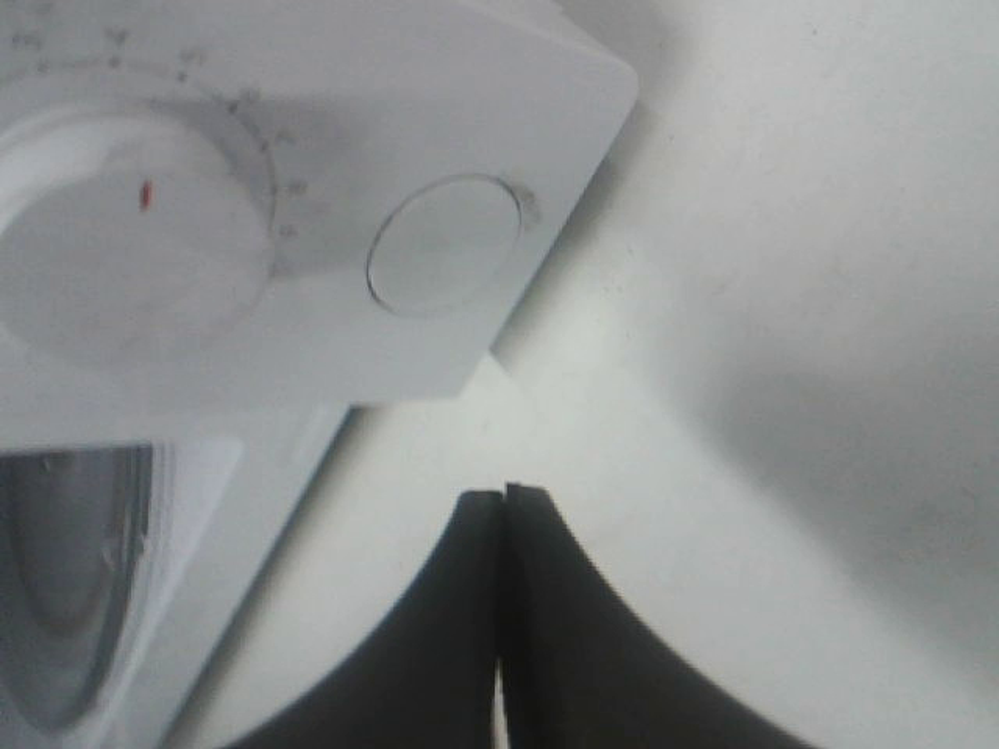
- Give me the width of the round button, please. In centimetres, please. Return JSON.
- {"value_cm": 3.5}
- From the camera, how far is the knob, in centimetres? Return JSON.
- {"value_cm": 10.2}
